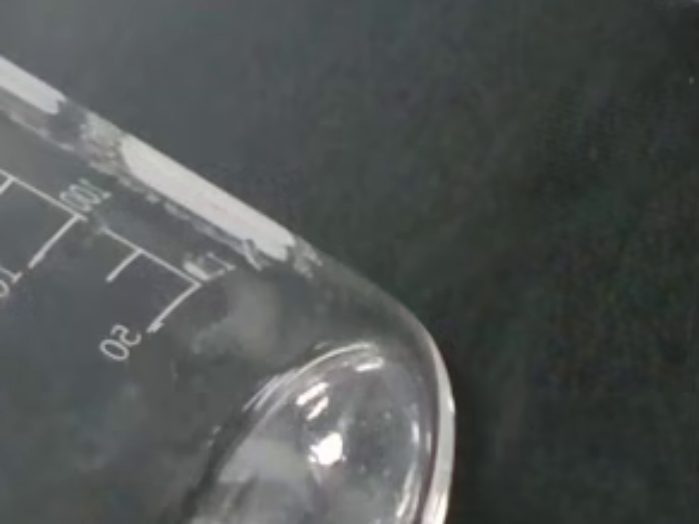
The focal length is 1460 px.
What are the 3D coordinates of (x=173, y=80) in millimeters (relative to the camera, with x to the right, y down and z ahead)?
(-38, -40, 318)

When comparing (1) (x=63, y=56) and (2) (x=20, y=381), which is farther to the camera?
(1) (x=63, y=56)

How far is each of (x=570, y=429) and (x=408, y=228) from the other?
5.5cm

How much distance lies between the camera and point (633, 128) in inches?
6.05

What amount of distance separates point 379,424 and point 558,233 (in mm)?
29

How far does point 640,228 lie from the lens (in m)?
0.143

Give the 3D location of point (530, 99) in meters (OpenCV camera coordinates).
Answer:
(0.022, -0.020, 0.177)

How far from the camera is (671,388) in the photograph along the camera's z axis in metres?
0.127

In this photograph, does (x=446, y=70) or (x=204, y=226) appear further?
(x=446, y=70)

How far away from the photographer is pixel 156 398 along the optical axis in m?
0.136

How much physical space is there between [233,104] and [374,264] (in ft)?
0.307

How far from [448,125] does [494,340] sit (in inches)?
1.79

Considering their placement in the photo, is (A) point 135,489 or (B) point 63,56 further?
(B) point 63,56

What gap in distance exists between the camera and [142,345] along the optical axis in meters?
0.135

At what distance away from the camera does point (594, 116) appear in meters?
0.162

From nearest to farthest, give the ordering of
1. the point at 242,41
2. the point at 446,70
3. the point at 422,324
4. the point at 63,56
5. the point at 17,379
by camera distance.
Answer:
the point at 17,379, the point at 422,324, the point at 446,70, the point at 242,41, the point at 63,56

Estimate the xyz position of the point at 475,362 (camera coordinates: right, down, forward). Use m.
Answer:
(0.013, 0.011, 0.156)

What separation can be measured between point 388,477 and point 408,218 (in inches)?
1.95

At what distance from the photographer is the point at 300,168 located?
0.228 m

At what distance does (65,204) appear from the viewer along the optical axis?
0.441 ft

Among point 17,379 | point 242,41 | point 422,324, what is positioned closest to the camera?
point 17,379

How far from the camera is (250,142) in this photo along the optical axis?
0.834ft

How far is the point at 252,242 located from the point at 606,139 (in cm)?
4.0
